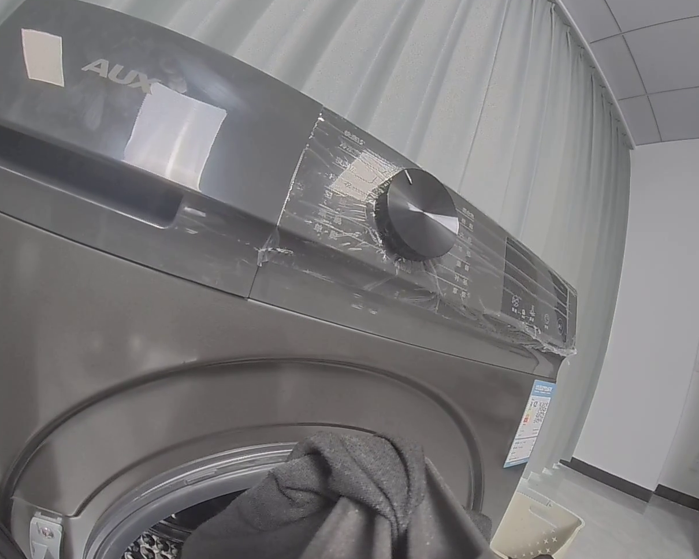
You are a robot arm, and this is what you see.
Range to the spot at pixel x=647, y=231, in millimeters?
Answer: 1739 mm
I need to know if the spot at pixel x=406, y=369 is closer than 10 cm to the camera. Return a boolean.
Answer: false
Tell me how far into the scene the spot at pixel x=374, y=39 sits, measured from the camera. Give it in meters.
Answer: 0.758 m
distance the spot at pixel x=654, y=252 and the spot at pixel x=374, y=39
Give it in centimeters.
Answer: 256.9 cm
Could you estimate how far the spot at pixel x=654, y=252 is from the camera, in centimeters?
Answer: 165.3 cm
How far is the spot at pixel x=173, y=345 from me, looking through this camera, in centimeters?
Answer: 14.2 cm
